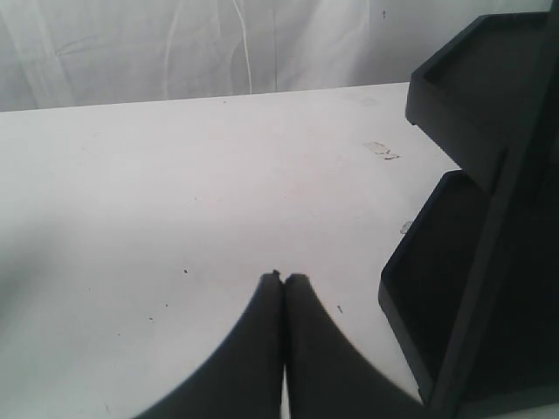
depth check: the point at column 525, row 208 beyond the point at column 492, row 127?
=> No.
Which is more close to camera, the point at column 536, row 29 or the point at column 424, row 29?
=> point at column 536, row 29
Determine whether the point at column 534, row 333 is located at a distance greater than 50 centimetres from the camera.
=> No.
Checking: how far is the point at column 465, row 384 from my camera right now, in centimetres?
=> 26.5
Report the depth value at the point at column 372, row 335. (in centimetres)
=> 33.3
distance from the point at column 536, row 29 to the point at column 465, row 384, in centimetres?
=> 29.3
What's the 3D distance the point at column 492, row 127 to the point at column 525, row 208, in centimetres?
=> 5.6
